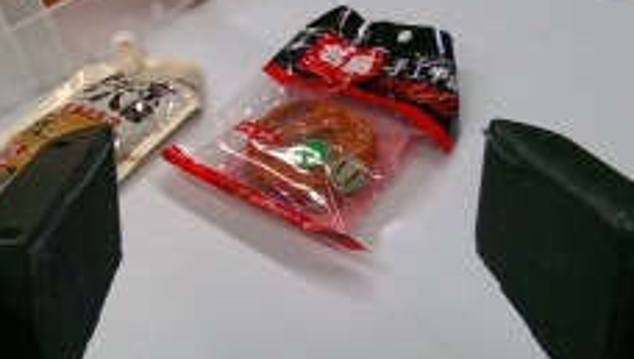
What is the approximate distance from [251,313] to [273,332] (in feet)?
0.042

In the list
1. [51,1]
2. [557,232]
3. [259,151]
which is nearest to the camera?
[557,232]

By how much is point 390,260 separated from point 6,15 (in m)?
0.304

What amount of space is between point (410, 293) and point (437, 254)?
0.023 m

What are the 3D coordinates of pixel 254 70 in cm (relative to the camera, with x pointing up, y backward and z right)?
(6.7, -36.6, -3.9)

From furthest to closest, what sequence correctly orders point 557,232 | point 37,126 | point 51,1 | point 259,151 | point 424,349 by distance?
1. point 51,1
2. point 37,126
3. point 259,151
4. point 424,349
5. point 557,232

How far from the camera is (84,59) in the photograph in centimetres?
37.7

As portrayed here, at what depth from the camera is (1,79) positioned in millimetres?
337

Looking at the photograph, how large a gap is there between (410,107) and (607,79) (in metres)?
0.118

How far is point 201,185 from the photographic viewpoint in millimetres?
299

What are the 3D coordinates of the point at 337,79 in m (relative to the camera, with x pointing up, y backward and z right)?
(0.055, -0.331, 0.011)

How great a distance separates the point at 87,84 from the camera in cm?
35.2

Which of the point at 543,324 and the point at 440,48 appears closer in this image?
the point at 543,324

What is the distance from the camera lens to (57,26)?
34.6 cm

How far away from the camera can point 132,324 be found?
24.5 centimetres

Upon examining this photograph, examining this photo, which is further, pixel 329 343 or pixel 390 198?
pixel 390 198

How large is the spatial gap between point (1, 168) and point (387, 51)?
21.7cm

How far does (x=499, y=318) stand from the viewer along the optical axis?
24.0 cm

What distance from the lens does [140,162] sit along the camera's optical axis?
0.312 m

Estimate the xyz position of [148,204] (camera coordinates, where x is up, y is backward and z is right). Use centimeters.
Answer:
(-1.2, -29.1, -8.2)

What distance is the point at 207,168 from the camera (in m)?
0.286

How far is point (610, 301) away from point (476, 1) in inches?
14.31

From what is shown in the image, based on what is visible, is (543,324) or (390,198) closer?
(543,324)
